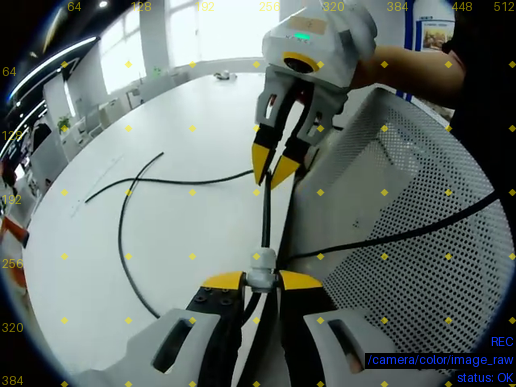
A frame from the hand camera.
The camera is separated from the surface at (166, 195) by 0.316 m.
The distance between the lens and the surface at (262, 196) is 0.313 m.
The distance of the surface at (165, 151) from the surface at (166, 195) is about 0.191 m.
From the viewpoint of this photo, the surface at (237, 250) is 0.244 m away.
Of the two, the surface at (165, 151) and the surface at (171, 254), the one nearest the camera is the surface at (171, 254).
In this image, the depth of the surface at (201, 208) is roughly 0.296 m.
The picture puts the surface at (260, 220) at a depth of 0.279 m.
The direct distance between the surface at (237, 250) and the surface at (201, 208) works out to 0.106 m.
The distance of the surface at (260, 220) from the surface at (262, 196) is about 0.053 m.
